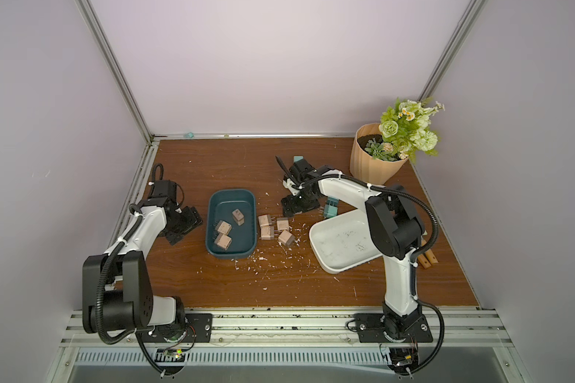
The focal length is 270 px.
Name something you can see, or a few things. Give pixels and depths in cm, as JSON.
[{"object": "pink plug held", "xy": [223, 226], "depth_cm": 91.6}, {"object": "dark teal storage tray", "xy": [222, 203], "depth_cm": 99.5}, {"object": "aluminium front rail", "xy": [466, 328], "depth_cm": 75.7}, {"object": "green artificial flower plant", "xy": [404, 128], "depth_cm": 87.1}]
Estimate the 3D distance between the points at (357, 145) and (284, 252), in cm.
45.4
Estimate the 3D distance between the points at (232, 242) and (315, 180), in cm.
38.0
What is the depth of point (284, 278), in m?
0.837
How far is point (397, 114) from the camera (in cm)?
86.0
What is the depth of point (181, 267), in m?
0.869
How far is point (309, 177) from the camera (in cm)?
74.3
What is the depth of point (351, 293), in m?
0.807
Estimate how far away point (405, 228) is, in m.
0.544
